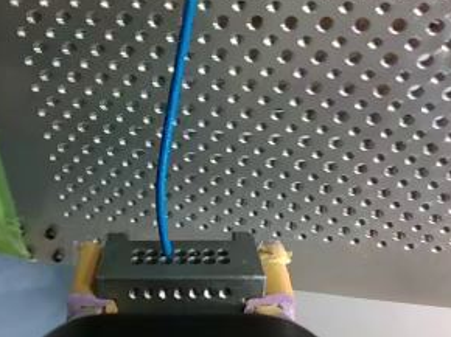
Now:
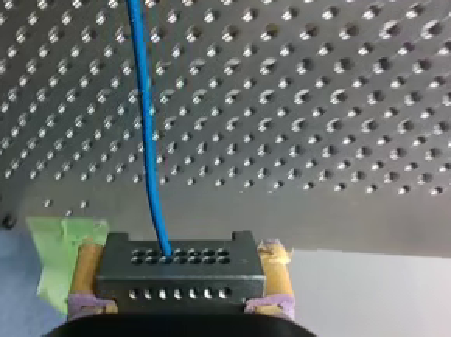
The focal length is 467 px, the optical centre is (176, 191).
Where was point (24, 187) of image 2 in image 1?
[78, 225]
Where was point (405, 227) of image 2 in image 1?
[404, 278]
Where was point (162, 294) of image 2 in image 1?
moved
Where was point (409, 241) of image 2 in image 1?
[408, 290]
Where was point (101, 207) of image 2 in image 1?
hidden
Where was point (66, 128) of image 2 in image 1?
[124, 179]
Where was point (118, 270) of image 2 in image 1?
on the gripper
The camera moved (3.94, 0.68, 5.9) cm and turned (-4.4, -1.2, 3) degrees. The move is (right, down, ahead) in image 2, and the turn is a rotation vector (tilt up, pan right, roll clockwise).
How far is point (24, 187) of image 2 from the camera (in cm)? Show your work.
Match in image 1: (78, 225)
Lens distortion: small
Corrected for the turn = (78, 225) rotated by (4.4, 1.2, -3) degrees = (89, 194)
Shift in x = 89 − 24 = 65 px
Pixels from centre = 89 − 176 = -87 px
Depth = (focal length × move right − pixels from centre × move ahead) / shift = (467 × 3.94 − (-87) × 5.9) / 65 = (1839.98 − (-513.3)) / 65 = 2353.28 / 65 = 36.2 cm
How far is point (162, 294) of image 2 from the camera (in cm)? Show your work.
Match in image 1: it moved, so can't triangulate
Depth ≈ 11.0 cm
